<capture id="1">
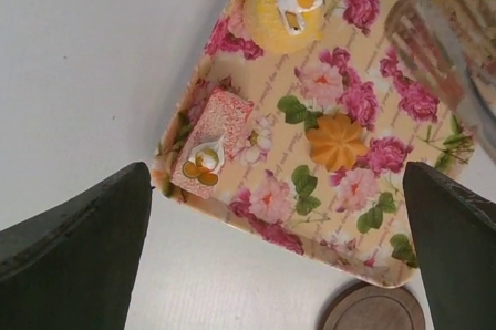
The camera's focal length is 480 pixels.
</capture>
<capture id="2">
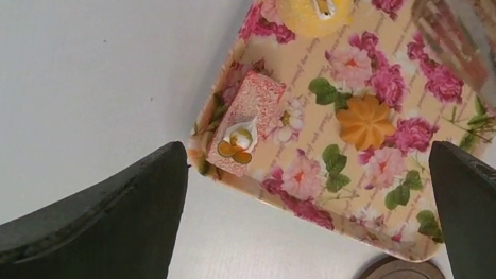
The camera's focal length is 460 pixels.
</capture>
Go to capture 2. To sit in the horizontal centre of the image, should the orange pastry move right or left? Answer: left
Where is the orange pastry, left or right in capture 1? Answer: right
